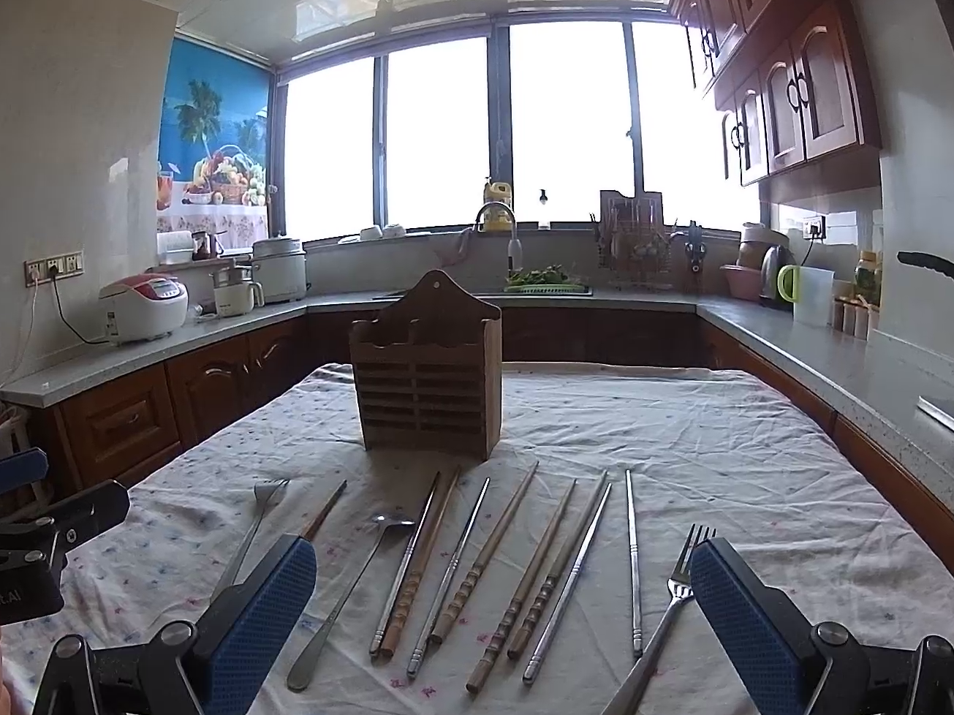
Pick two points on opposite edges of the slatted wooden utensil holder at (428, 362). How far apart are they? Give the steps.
True size: about 19.0 cm
Opposite edges: (425, 274), (425, 449)
Apparent size = 449 - 274 = 175 px
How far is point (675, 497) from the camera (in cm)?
36.5
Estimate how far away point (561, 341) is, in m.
1.475
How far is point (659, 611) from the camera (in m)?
0.241
